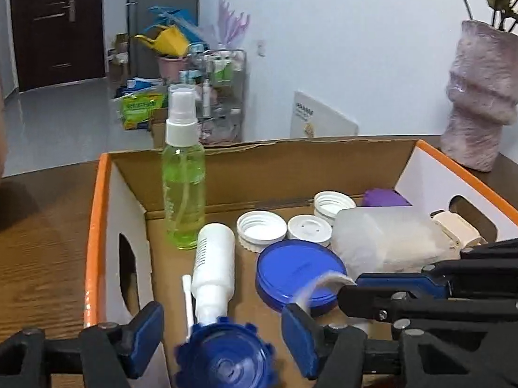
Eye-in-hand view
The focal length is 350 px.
1. Estimate the camera's range to the box seen at column 135, row 268. Use metres. Tell me briefly.
The box seen at column 135, row 268 sits 0.225 m from the camera.
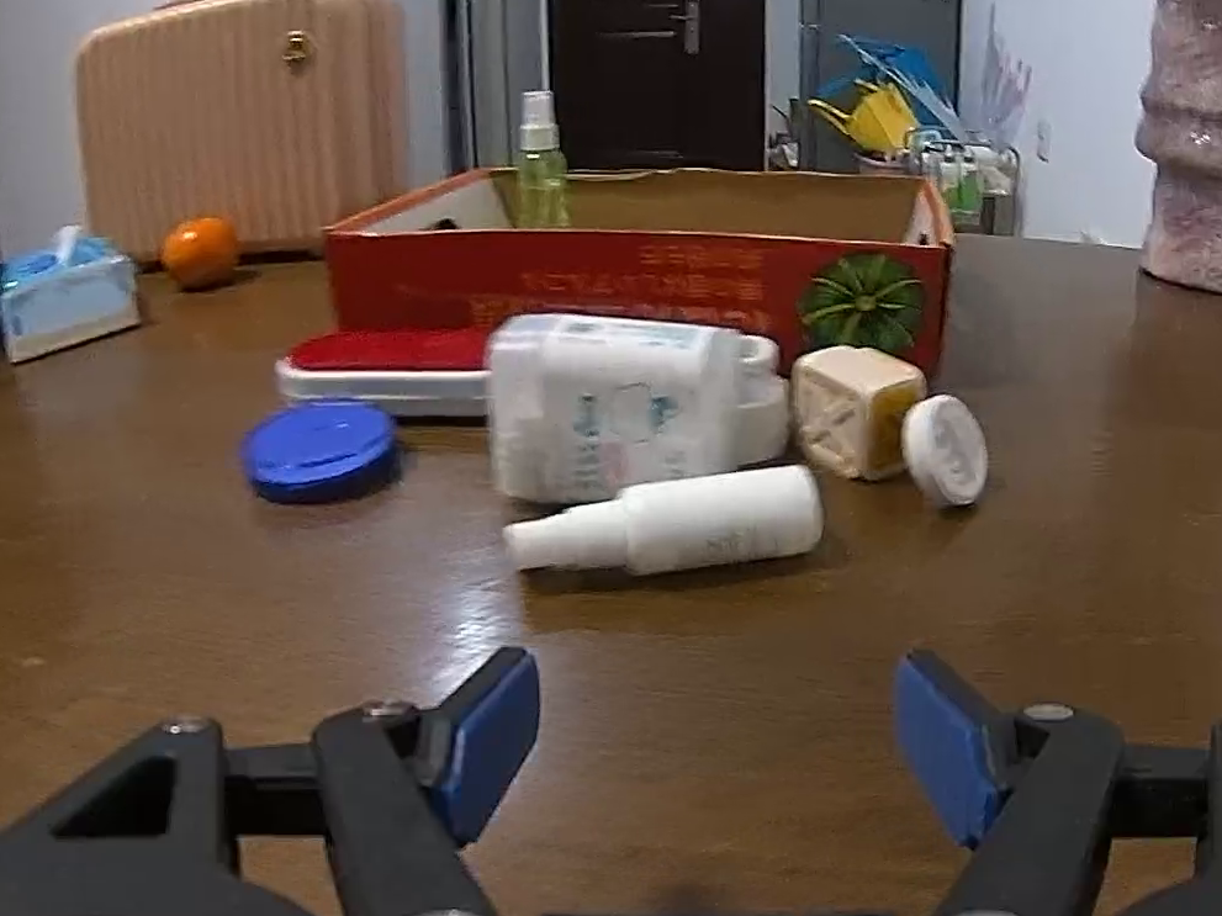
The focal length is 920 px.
2. Estimate the camera's range to the red cardboard box seen at column 803, row 259. Use metres. Tell me briefly.
The red cardboard box seen at column 803, row 259 sits 0.420 m from the camera.
